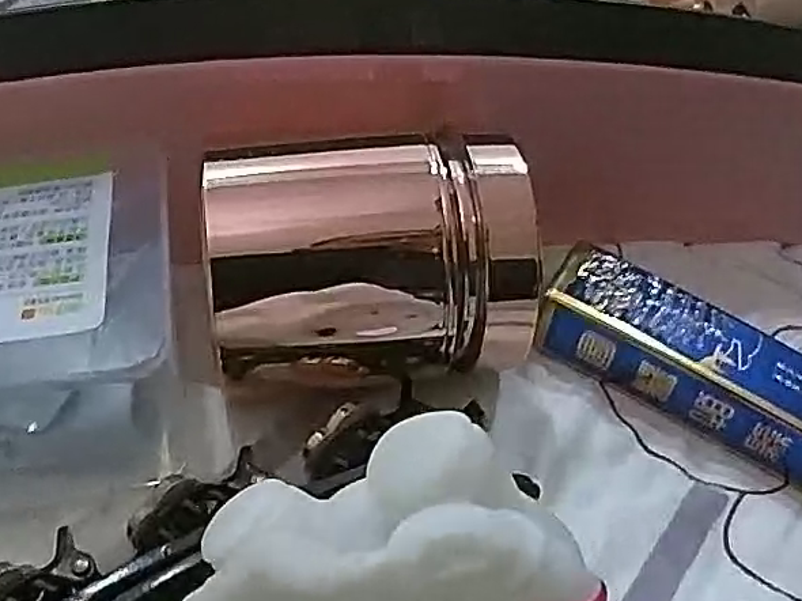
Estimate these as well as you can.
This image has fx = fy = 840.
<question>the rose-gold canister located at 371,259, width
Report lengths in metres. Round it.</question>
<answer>Close to 0.05 metres.</answer>
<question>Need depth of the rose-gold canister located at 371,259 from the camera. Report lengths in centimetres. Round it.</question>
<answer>12 centimetres, roughly.</answer>
